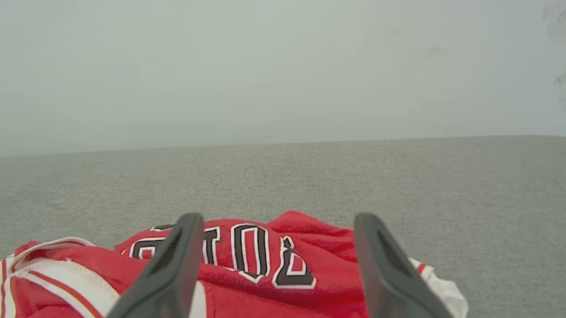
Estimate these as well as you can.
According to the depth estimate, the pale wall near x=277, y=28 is 0.61 meters from the camera.
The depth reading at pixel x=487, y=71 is 0.61 meters.
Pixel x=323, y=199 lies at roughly 0.38 meters from the camera.
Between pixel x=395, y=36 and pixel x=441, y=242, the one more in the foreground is pixel x=441, y=242.
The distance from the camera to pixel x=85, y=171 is 0.49 meters.
